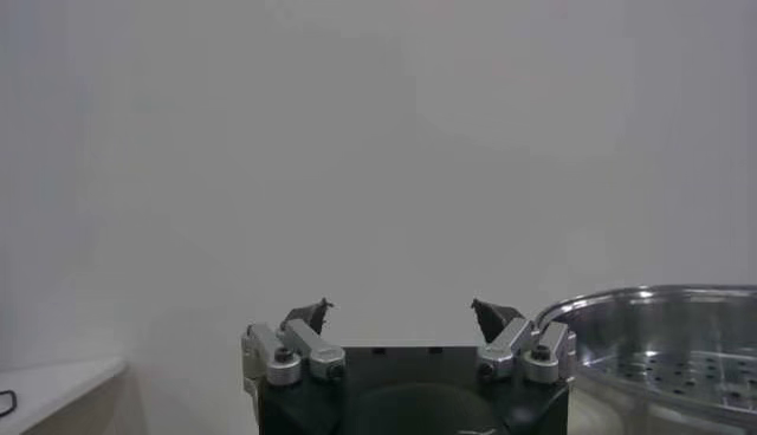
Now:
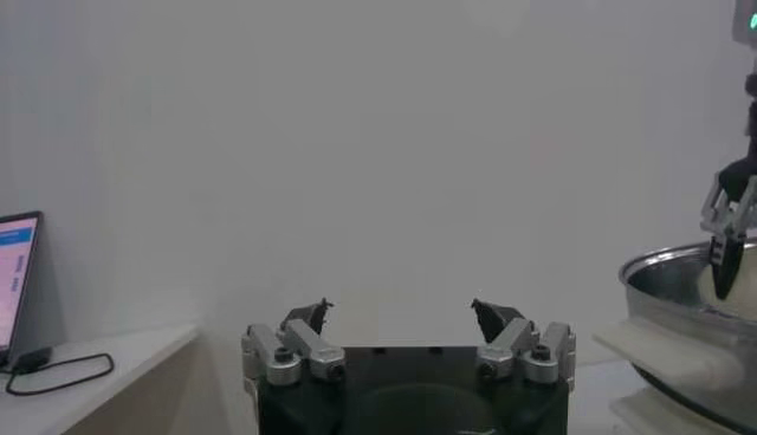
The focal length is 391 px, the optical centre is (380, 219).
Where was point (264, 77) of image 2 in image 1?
[211, 107]
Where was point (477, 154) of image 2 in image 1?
[419, 193]
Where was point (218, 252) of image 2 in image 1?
[152, 281]
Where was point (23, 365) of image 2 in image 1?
out of view
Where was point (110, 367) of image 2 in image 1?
[13, 405]
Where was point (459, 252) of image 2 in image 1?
[400, 290]
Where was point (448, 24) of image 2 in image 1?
[395, 68]
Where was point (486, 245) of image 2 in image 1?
[427, 283]
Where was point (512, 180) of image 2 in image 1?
[453, 220]
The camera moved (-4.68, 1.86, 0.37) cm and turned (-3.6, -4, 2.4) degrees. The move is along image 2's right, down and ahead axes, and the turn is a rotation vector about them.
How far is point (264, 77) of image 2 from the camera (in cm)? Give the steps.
Same point in image 1: (211, 107)
Lens distortion: small
With the camera's turn undone = (211, 107) rotated by (3.6, 4, -2.4) degrees = (235, 90)
Shift in x = 235 − 264 = -29 px
Pixels from centre = 235 − 380 = -145 px
Depth = (focal length × move right − pixels from centre × move ahead) ÷ shift = (391 × (-4.68) − (-145) × 0.37) ÷ (-29) = (-1829.88 − (-53.65)) ÷ (-29) = -1776.23 ÷ (-29) = 61.2 cm
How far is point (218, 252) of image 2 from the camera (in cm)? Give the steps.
Same point in image 1: (152, 281)
Lens distortion: small
With the camera's turn undone = (152, 281) rotated by (3.6, 4, -2.4) degrees = (191, 263)
Shift in x = 191 − 218 = -27 px
Pixels from centre = 191 − 380 = -189 px
Depth = (focal length × move right − pixels from centre × move ahead) ÷ shift = (391 × (-4.68) − (-189) × 0.37) ÷ (-27) = (-1829.88 − (-69.93)) ÷ (-27) = -1759.95 ÷ (-27) = 65.2 cm
